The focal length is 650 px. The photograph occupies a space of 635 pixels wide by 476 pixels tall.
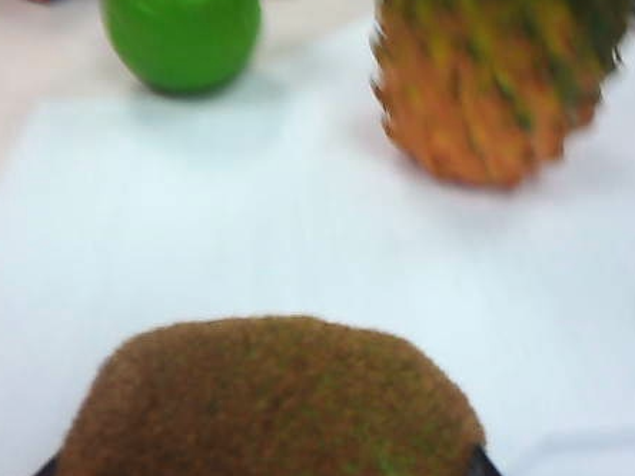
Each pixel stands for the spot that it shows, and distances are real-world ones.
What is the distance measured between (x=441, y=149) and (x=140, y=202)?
127 mm

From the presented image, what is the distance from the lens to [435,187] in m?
0.282

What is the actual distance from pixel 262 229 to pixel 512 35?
0.119m

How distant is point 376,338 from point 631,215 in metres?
0.208

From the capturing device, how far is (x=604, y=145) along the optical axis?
306mm

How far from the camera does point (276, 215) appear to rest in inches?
10.61

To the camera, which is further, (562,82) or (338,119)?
(338,119)

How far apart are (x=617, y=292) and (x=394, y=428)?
0.177 metres

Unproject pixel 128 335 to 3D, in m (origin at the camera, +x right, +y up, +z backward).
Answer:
(-0.064, -0.033, -0.224)

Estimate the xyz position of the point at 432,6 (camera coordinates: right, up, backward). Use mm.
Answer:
(41, 83, -229)

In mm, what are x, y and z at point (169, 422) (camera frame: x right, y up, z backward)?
(-20, -25, -91)

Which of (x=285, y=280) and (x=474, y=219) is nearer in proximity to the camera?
(x=285, y=280)

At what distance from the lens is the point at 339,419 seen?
90mm

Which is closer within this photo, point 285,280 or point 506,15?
point 506,15

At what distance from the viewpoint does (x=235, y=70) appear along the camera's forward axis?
32.8 centimetres

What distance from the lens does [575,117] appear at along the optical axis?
251mm

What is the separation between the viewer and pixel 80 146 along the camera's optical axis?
0.304m

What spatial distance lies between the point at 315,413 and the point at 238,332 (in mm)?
19

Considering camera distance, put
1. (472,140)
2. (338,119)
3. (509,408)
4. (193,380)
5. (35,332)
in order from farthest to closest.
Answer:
(338,119) > (472,140) > (35,332) > (509,408) > (193,380)

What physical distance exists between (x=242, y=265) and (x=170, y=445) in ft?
0.526

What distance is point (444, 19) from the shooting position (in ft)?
0.748

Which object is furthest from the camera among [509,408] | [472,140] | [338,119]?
[338,119]

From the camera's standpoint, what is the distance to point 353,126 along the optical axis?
0.317 m
